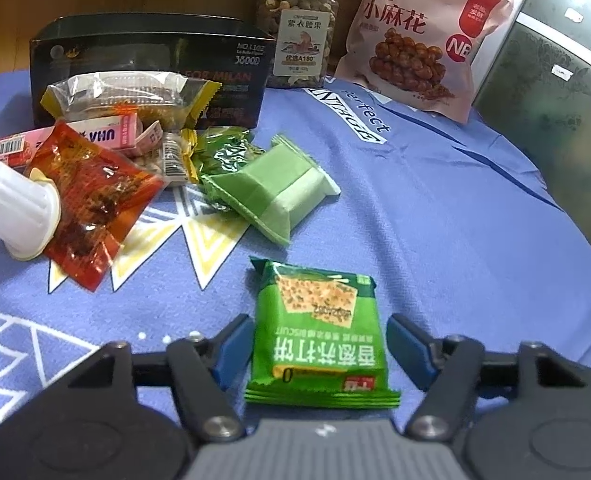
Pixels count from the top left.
Of the surface at [250, 287] and the surface at [313, 428], the camera is farther from the surface at [250, 287].
The distance between the lens and the surface at [500, 383] is eight centimetres.
The distance between the lens and the surface at [245, 230] is twenty-one centimetres.
Judging by eye, the surface at [393, 115] is forty-one centimetres from the camera.
From the viewpoint of this photo, the surface at [141, 362] is nine centimetres away.
The camera sees the surface at [286, 366] at a depth of thirteen centimetres.
Taking depth into account, the surface at [500, 383] and the surface at [393, 115] are thirty-nine centimetres apart.
The 3D distance between the surface at [286, 366] and the surface at [250, 287] comes to six centimetres.
